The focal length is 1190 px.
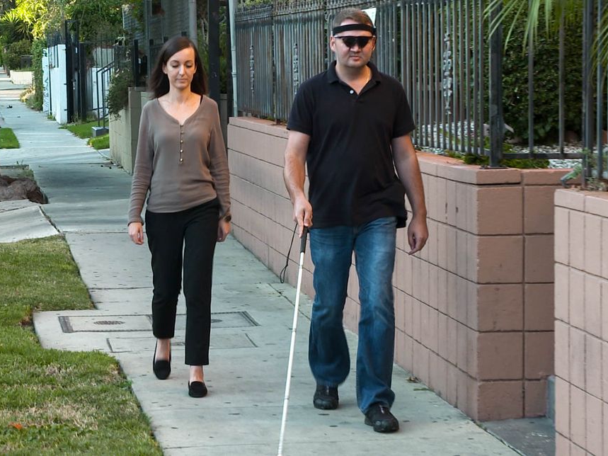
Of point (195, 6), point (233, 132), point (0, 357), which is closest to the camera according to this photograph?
point (0, 357)

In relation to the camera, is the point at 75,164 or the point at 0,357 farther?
the point at 75,164

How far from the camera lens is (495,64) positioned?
5732 mm

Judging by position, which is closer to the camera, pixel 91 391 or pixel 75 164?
pixel 91 391

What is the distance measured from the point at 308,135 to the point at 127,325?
2922 millimetres

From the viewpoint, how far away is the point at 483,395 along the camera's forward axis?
5.73 metres

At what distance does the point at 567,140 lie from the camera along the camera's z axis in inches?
247

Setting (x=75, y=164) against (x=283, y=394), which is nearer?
(x=283, y=394)

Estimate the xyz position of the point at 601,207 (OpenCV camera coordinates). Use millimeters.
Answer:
(1084, -74, 4340)

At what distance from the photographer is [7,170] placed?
20.6 m

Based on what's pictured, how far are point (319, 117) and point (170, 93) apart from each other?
3.72 feet

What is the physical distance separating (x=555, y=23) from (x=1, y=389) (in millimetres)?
3327

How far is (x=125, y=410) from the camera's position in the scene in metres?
5.85

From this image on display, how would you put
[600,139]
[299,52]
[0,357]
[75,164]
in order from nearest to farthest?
1. [600,139]
2. [0,357]
3. [299,52]
4. [75,164]

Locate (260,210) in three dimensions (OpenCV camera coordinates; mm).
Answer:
(-402, -159, 10941)

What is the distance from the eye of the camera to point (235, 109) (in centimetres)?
1269

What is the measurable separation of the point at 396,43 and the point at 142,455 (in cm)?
328

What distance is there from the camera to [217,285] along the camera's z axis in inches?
387

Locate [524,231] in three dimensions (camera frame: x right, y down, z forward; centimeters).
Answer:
(105, 2, 565)

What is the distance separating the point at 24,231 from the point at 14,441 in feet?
25.0

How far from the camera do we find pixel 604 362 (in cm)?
434

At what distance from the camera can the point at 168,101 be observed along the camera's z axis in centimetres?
646

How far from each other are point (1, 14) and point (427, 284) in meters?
50.8
